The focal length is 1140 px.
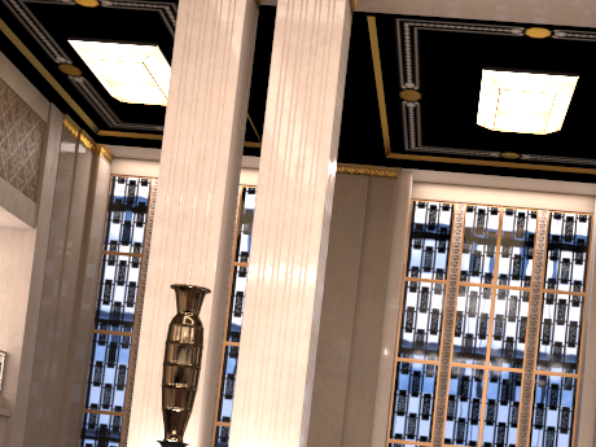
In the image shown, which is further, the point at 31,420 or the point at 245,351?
the point at 31,420

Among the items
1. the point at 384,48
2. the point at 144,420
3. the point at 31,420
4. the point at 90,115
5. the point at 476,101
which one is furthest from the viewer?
the point at 90,115

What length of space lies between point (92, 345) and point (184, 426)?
952cm

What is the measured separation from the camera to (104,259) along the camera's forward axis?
767 inches

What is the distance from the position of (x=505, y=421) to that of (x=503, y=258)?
2677 millimetres

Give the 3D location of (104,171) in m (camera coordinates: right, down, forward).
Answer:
(-3.20, -0.82, 19.47)

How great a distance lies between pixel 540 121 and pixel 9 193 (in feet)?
23.8

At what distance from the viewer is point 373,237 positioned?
18.4m

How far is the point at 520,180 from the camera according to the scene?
18.4 metres

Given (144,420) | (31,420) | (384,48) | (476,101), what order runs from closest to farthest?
(144,420) < (384,48) < (476,101) < (31,420)

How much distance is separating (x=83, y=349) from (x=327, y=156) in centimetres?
850

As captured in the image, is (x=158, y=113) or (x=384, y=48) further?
(x=158, y=113)

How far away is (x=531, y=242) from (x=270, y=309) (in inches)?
330

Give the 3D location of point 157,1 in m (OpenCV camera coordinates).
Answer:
(-1.60, -2.50, 13.81)

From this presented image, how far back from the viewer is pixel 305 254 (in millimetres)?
11518

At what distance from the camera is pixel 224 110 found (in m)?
12.0

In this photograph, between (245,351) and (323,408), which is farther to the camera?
(323,408)

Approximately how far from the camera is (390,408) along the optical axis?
60.0 ft

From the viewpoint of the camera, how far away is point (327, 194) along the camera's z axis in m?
11.8

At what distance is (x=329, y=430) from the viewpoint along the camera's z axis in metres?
17.7

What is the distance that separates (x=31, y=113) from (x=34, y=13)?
8.10 feet

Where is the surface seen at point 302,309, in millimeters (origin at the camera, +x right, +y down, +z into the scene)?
(45, 851, 11398)

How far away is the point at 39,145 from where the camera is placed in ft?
56.2
